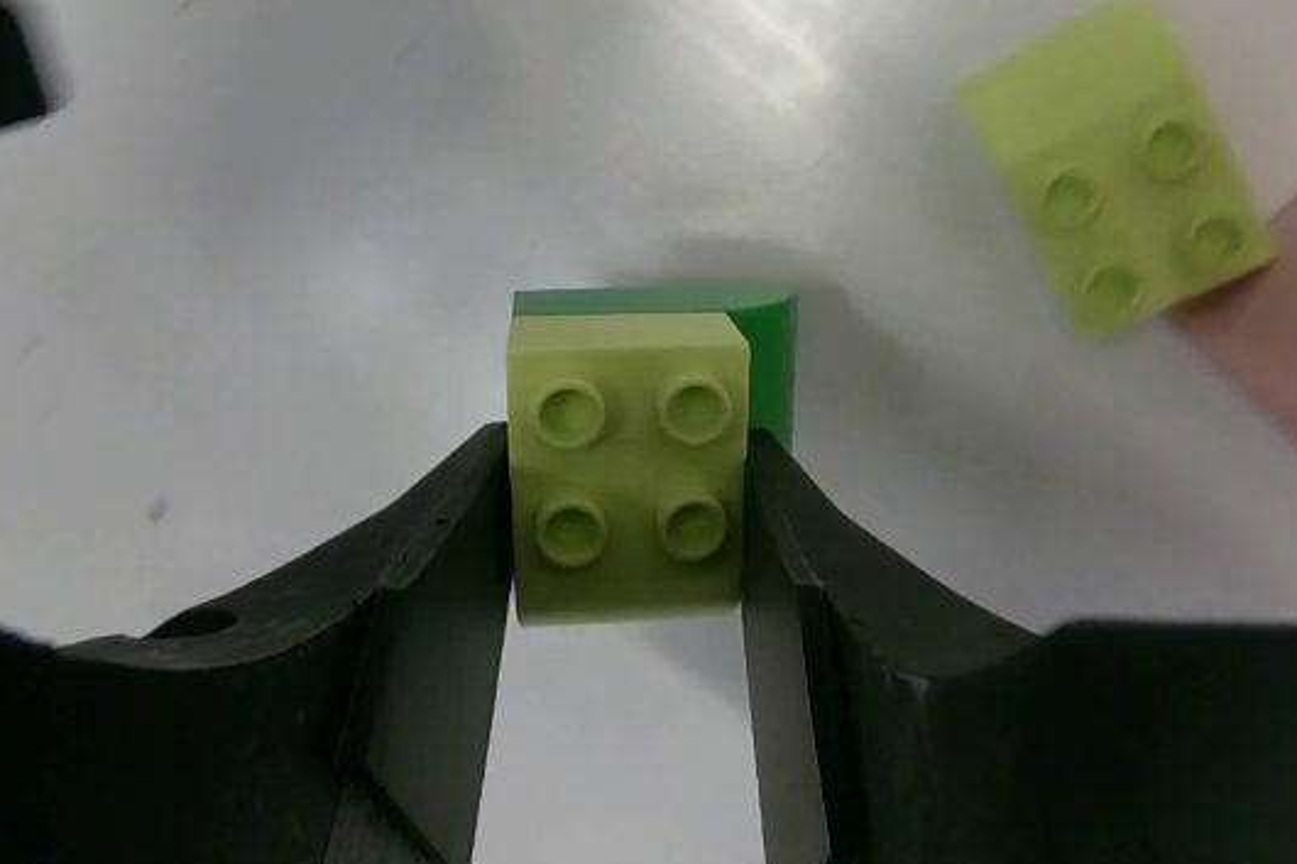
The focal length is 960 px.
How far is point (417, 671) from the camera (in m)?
0.09
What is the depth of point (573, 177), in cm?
19.1
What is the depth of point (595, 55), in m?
0.18
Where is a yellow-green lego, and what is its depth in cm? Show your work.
Position in the image: (1097, 126)
Opposite edges: (1052, 35), (1184, 300)
Span in the image = sqrt((1184 - 1052)^2 + (300 - 35)^2) = 296 px
Real span: about 4.8 cm
Depth = focal length * real span / span in the image = 960 * 4.8 / 296 = 15.6 cm
